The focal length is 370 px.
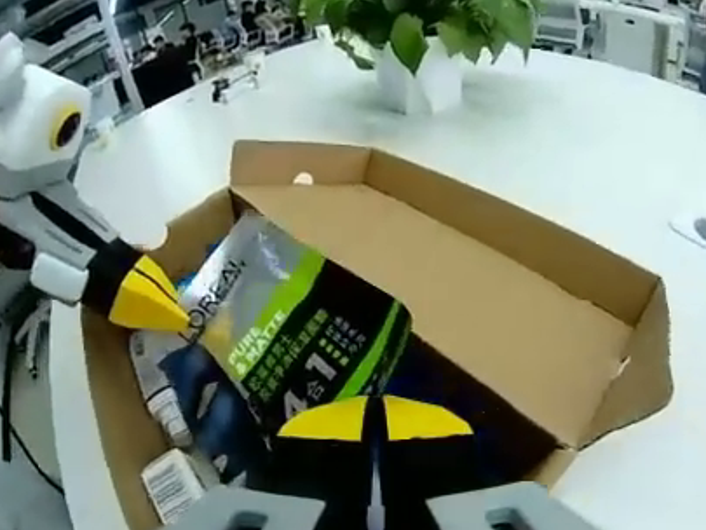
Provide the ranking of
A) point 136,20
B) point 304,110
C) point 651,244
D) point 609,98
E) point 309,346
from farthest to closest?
point 136,20 → point 304,110 → point 609,98 → point 651,244 → point 309,346

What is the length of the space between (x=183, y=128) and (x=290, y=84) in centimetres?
30.2

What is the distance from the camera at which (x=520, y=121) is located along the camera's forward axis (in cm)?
46.9

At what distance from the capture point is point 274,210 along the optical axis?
0.856 ft

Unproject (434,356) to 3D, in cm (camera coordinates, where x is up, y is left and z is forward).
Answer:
(-3.9, -3.4, 14.8)

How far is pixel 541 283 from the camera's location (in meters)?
0.237

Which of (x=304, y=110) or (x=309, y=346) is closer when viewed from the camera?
(x=309, y=346)

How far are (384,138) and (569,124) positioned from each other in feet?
0.907

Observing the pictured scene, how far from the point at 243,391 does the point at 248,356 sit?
1.9 centimetres

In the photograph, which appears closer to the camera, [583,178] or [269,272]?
[269,272]

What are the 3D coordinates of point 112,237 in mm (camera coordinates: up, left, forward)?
(14, 153, 196)

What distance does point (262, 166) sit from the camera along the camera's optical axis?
30.2 centimetres

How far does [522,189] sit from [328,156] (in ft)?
0.668

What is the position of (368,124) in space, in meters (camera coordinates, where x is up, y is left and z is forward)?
(0.222, -0.023, 0.552)

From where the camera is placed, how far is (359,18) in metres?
0.427

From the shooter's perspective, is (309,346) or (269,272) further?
(269,272)

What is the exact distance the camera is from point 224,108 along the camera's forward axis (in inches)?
33.68

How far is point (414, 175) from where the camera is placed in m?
0.328

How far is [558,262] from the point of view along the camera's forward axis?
0.237 meters

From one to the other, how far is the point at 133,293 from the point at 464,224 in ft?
0.818

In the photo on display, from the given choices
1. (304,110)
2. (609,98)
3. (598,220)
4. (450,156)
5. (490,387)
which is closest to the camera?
(490,387)

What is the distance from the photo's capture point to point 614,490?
0.452 ft

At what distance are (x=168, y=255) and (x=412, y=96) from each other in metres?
0.432
